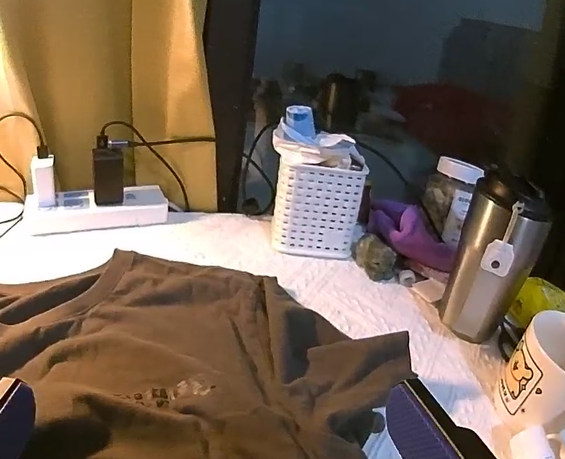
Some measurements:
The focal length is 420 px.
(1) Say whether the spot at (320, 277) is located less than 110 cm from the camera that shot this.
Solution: yes
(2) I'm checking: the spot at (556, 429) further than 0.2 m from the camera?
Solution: yes
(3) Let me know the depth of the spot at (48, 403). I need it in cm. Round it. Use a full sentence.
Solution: The distance between the lens and the spot at (48, 403) is 24 cm.
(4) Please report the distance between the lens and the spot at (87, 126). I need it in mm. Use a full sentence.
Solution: In camera coordinates, the spot at (87, 126) has a depth of 495 mm.
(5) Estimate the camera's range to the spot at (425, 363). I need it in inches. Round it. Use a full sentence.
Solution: The distance between the lens and the spot at (425, 363) is 15 in.
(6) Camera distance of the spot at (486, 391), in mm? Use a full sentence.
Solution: The spot at (486, 391) is at a depth of 342 mm.
